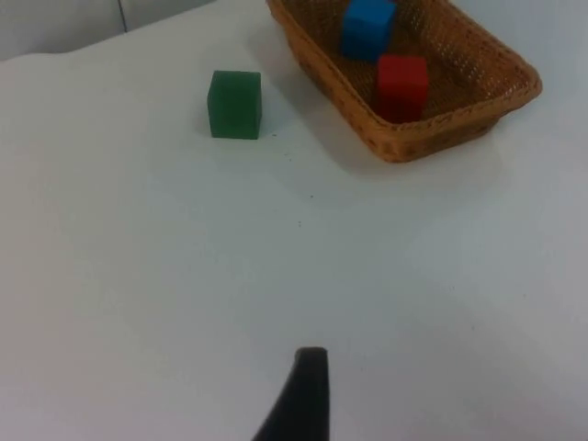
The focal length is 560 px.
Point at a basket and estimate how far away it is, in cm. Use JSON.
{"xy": [441, 138], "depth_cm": 55.6}
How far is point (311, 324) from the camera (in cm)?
45.1
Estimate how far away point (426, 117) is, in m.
0.606
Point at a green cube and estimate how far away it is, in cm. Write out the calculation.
Location: (234, 103)
Edge pixels: (234, 71), (234, 138)
Apparent size = 138 - 71 = 67 px
Real size ≈ 6.8 cm
Depth = focal length · real size / apparent size = 560 · 6.8 / 67 = 56.8 cm
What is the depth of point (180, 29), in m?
0.724
